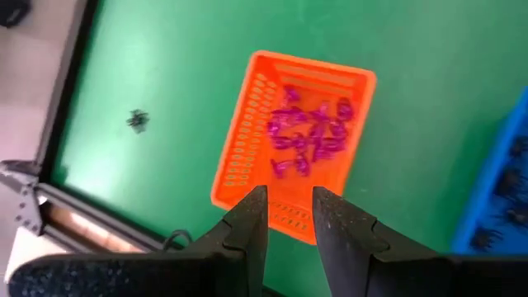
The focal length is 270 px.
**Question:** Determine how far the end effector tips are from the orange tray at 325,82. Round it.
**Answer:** 18 cm, roughly.

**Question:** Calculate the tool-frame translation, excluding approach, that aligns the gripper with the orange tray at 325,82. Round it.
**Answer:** The alignment correction needed for the orange tray at 325,82 in the gripper frame is 5 cm to the right and 3 cm up.

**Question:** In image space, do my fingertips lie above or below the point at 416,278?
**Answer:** The fingertips appear above the point at 416,278 in the shot.

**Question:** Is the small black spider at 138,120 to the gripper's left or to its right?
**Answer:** My answer: left.

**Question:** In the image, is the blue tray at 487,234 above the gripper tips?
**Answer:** No.

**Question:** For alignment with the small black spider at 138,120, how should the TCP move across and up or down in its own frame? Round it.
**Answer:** The gripper should go 19 cm to the left and 3 cm down.

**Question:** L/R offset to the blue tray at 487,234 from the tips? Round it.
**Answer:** 18 cm to the right, roughly.

